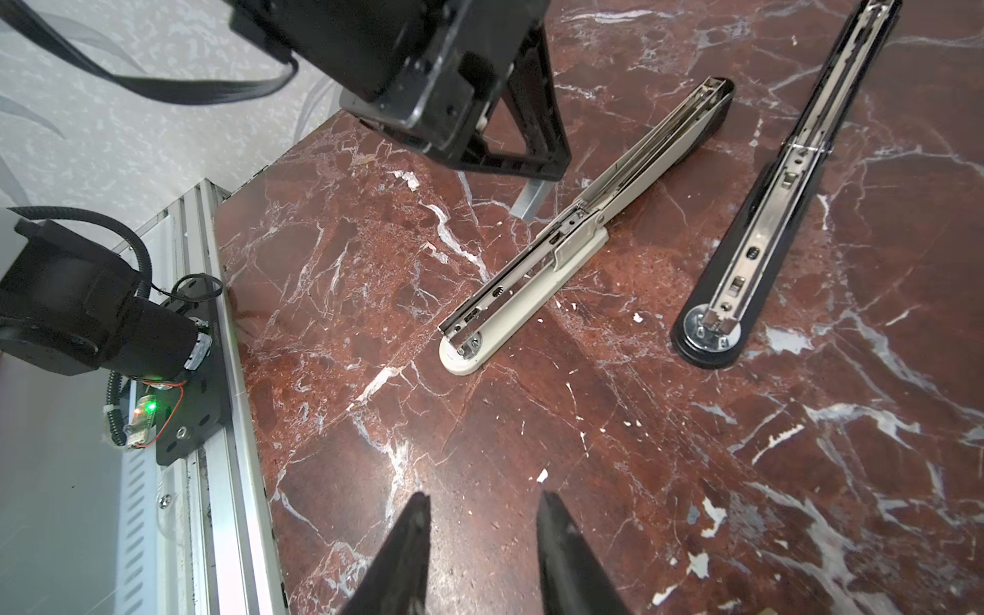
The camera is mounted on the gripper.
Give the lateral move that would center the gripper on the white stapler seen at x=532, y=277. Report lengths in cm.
right: 4.2 centimetres
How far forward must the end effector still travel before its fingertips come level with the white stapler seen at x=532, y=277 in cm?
17.4 centimetres
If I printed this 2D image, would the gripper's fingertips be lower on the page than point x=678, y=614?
no
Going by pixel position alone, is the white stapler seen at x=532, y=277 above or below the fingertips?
above
